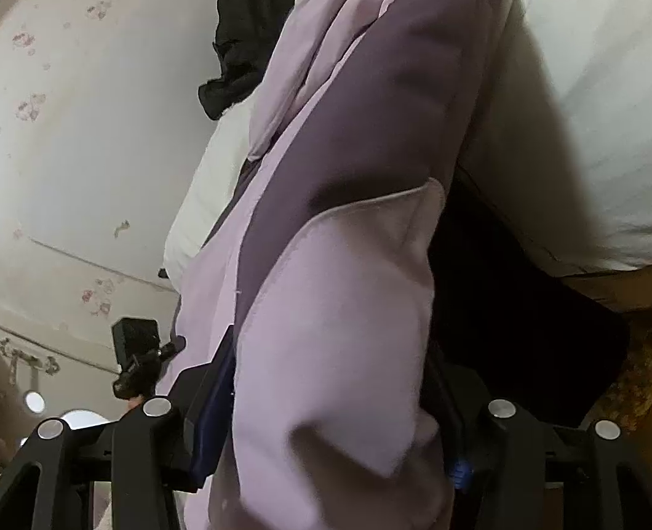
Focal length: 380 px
Q: The point at (389, 388) vs the point at (47, 105): is the first one nearer the camera? Answer in JSON.
A: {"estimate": true}
Q: Determine whether the dark garment @ (246, 34) is positioned at a distance of less than 600 mm from the camera. Answer in JSON.
A: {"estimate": false}
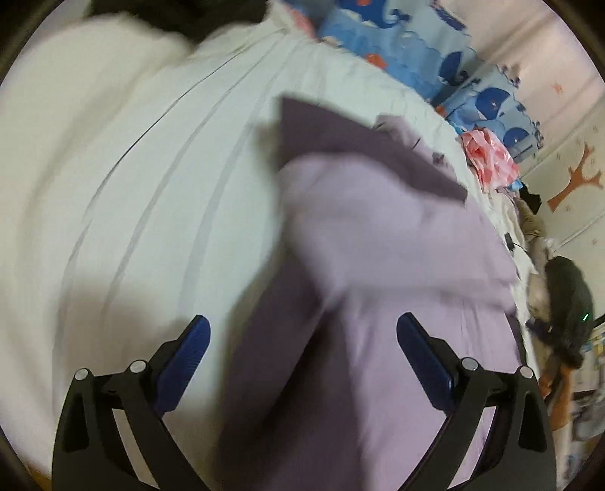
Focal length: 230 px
Q: The point at (221, 99) vs the point at (462, 122): is the first one nearer the camera? Answer in JSON.
A: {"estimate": true}
Q: Determine whether the point at (414, 88) is positioned at a distance of less than 450 mm from the camera. Answer in JSON.
A: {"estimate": false}
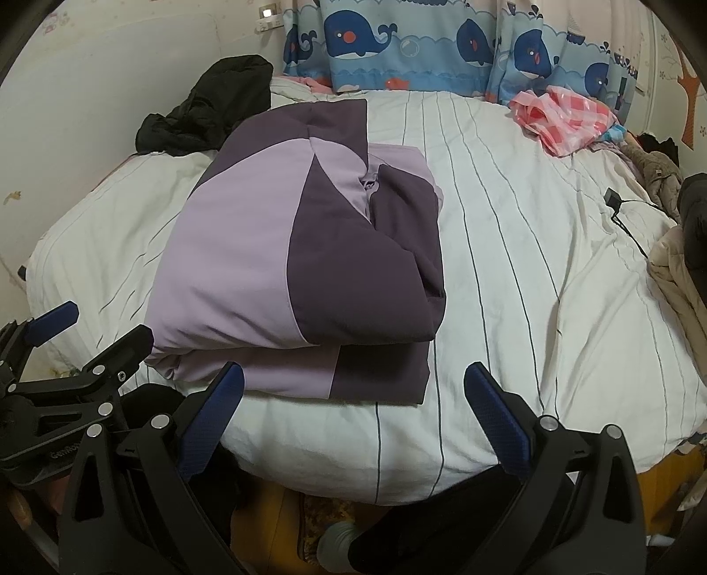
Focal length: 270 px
Q: The point at (303, 388) vs the jacket @ (301, 266): is the first one nearer the camera? Answer in JSON.
A: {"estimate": false}
Q: Determine whether the duvet @ (236, 251) is positioned at a distance of less than 70 mm from the camera. Answer in JSON.
A: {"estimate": false}
